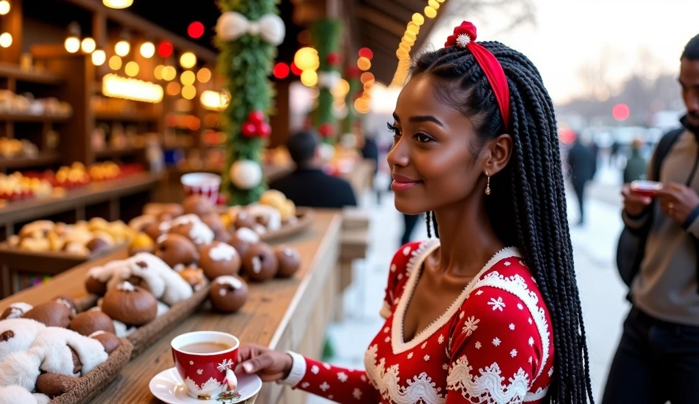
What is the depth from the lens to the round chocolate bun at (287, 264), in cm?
204.5
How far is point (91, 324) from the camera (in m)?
1.229
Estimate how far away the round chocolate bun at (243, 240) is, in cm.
202.5
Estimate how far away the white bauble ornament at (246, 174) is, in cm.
334.8
